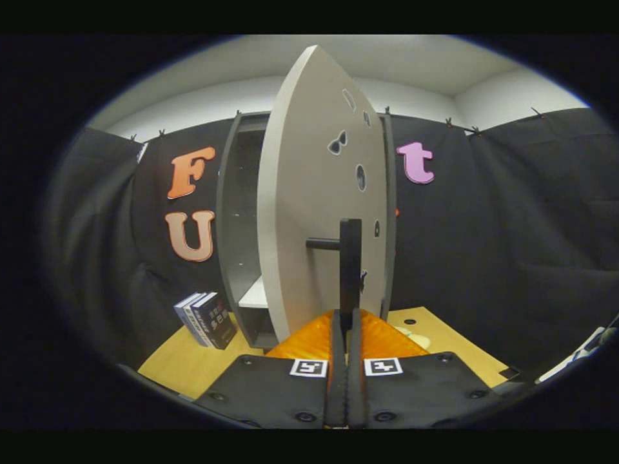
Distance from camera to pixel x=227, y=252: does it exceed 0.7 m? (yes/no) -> no
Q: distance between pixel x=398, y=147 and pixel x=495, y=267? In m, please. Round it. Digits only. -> 0.97
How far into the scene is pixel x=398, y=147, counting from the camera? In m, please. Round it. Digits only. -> 0.98
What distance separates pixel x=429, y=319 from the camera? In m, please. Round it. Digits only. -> 0.85
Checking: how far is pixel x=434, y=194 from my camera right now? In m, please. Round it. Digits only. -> 0.97
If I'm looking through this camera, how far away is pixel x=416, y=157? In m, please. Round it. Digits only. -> 0.97
